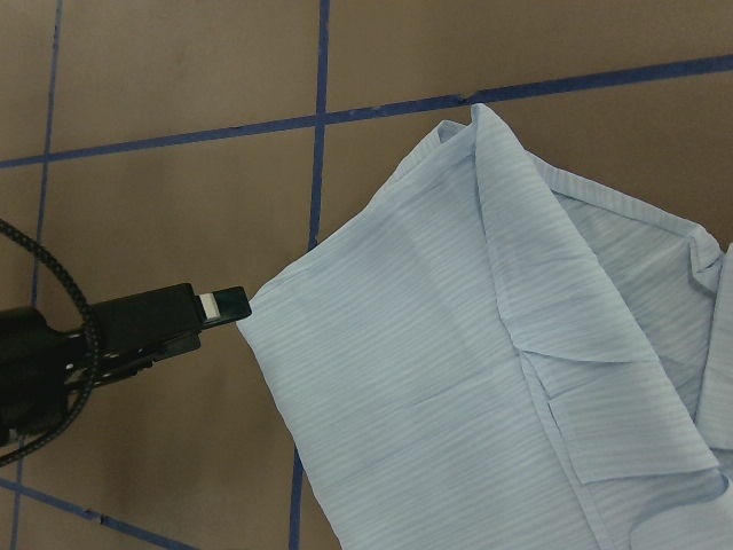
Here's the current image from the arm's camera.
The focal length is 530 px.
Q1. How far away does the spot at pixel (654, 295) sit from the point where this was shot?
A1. around 13.0 in

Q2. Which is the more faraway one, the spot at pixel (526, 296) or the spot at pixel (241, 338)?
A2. the spot at pixel (241, 338)

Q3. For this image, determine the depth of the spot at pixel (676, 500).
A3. around 12.5 in

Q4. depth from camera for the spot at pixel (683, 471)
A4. around 12.4 in

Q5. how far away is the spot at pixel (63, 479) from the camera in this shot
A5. around 22.6 in

